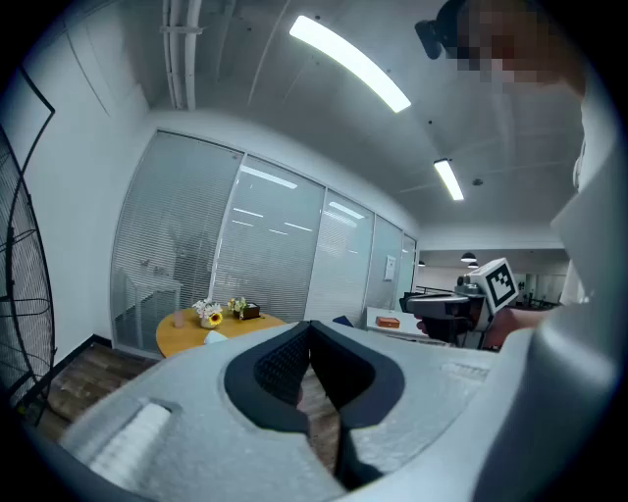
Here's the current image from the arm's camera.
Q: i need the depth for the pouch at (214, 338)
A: Approximately 0.67 m
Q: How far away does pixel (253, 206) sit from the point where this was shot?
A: Approximately 1.52 m
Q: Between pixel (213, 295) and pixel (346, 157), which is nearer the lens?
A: Pixel (213, 295)
